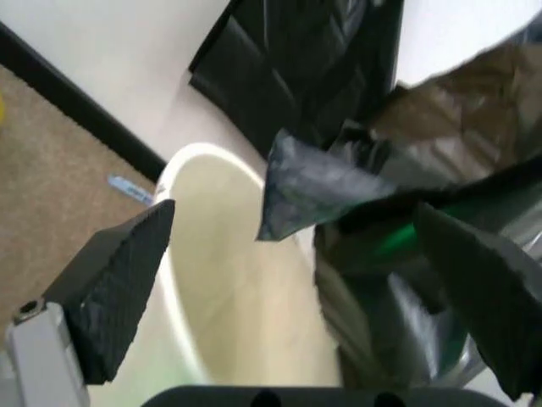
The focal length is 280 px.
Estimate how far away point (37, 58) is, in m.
0.451
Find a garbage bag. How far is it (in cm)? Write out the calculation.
Position in the image: (300, 67)
Endpoints: (191, 78), (393, 78)
Size in the image = 393 - 191 = 202 px
True size ~ 38.4 cm
Depth = focal length * true size / size in the image = 280 * 38.4 / 202 = 53.2 cm
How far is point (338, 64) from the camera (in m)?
0.508
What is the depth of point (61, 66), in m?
0.465
